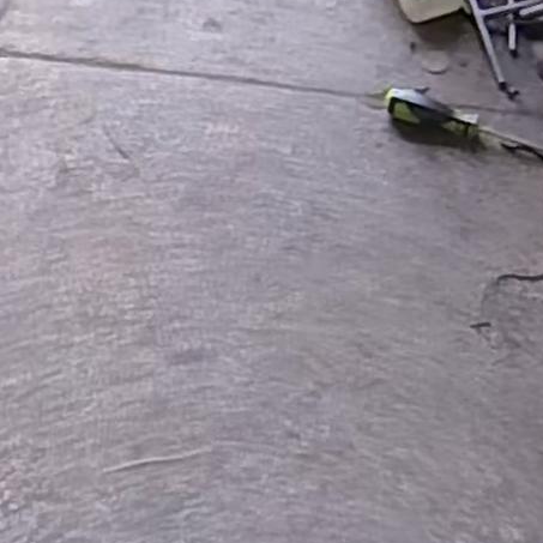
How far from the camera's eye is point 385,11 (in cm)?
113.4

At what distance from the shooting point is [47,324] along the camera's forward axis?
942 millimetres

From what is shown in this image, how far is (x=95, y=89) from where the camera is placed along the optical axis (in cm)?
108.8

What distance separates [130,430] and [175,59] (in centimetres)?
46.0

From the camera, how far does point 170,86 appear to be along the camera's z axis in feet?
3.561

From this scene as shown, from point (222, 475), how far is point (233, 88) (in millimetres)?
458

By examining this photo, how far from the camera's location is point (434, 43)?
1.097 metres

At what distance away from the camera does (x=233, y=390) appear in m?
0.895

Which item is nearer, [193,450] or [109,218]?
[193,450]

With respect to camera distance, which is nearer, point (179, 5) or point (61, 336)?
point (61, 336)

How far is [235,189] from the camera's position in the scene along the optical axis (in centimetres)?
100.2

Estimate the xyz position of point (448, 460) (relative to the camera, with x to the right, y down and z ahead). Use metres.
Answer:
(0.164, 0.174, 0.839)

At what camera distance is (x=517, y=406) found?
862 millimetres

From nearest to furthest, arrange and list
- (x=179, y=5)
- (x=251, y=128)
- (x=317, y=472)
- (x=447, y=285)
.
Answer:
(x=317, y=472) < (x=447, y=285) < (x=251, y=128) < (x=179, y=5)

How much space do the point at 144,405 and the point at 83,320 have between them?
11.3 cm

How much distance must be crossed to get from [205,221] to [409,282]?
22.6cm

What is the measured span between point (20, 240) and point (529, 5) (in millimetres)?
649

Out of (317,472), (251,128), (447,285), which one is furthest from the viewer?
(251,128)

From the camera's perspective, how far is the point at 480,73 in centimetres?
106.3

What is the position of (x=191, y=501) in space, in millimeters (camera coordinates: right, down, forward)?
(-69, 204, 844)

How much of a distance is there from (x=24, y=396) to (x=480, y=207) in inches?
19.61

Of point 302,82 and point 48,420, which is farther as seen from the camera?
point 302,82

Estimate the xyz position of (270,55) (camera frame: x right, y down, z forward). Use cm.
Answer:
(-0.1, -26.2, 110.1)
